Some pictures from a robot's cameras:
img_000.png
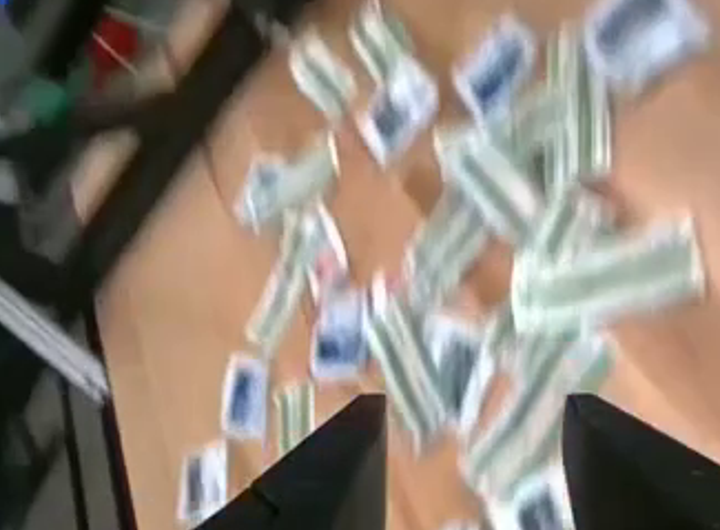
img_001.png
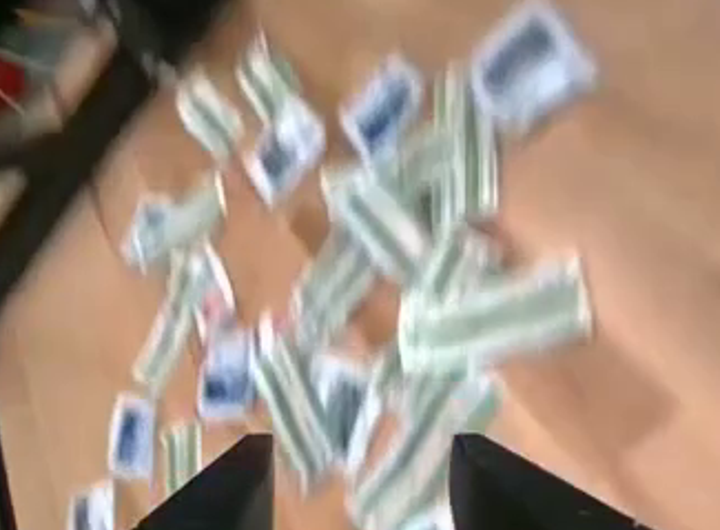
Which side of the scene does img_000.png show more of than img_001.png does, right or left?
Left
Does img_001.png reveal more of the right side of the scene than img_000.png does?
Yes
